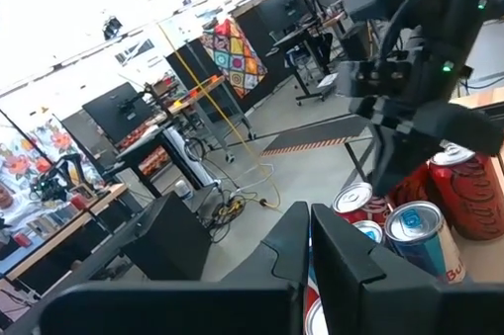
1. If someone accidentally deleted half the image and the silver lid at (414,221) vanished, which half went, left or right? Answer in JSON.
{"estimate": "right"}
2. Suppose I mirror this picture across its vertical axis. Would the silver lid then appear on the right or left? Answer in JSON.
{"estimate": "left"}
